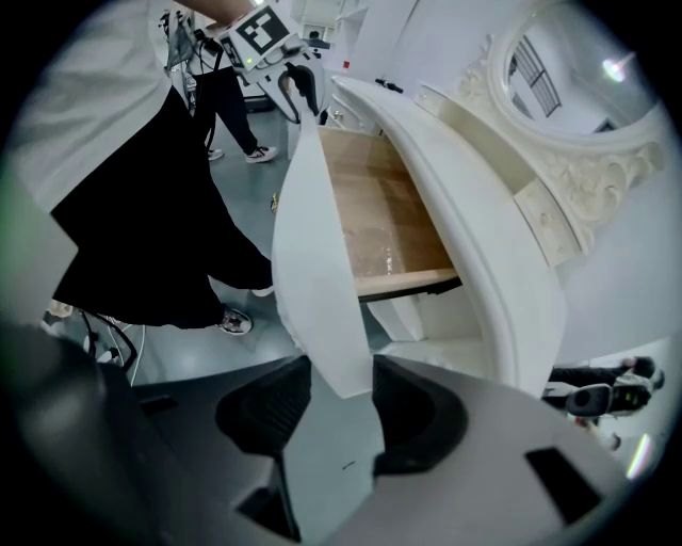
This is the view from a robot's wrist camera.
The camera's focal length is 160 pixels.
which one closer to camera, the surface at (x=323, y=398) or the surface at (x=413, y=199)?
surface at (x=413, y=199)

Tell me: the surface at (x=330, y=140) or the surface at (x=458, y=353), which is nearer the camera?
surface at (x=458, y=353)

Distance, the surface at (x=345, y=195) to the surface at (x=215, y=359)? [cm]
91.6

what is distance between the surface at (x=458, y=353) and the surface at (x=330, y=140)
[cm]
40.3

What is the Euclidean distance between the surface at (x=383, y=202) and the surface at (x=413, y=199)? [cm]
8.6

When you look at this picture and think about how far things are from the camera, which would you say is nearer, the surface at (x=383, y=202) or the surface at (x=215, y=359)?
surface at (x=383, y=202)

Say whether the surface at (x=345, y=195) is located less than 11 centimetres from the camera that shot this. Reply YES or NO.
NO

